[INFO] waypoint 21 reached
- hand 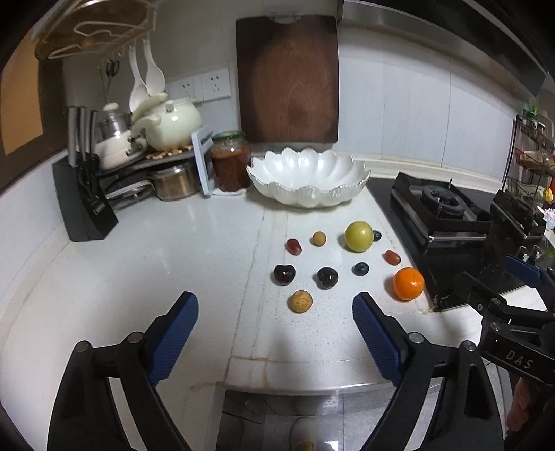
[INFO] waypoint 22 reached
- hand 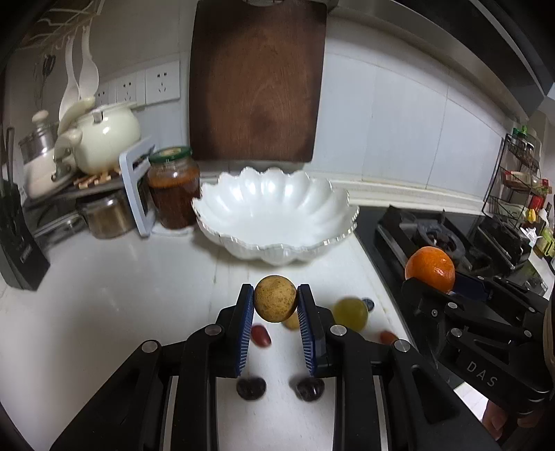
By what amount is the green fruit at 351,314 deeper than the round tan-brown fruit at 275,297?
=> 10.5 centimetres farther.
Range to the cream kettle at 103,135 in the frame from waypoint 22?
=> Roughly 25.4 centimetres.
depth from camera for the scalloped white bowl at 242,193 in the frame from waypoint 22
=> About 44.6 centimetres from the camera.
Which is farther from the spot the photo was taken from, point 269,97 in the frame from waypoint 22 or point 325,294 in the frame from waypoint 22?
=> Point 269,97 in the frame from waypoint 22 is the farther one.
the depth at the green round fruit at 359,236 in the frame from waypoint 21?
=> Roughly 30.5 centimetres.
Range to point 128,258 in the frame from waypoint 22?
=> Roughly 31.3 centimetres from the viewpoint.
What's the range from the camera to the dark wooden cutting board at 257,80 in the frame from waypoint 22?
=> Around 33.7 centimetres.
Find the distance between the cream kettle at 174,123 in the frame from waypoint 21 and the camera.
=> Maybe 42.1 centimetres.
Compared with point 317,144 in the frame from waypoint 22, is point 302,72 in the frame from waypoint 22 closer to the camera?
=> Yes.
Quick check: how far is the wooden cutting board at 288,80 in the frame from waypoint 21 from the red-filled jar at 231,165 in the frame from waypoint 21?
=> It comes to 27.7 centimetres.
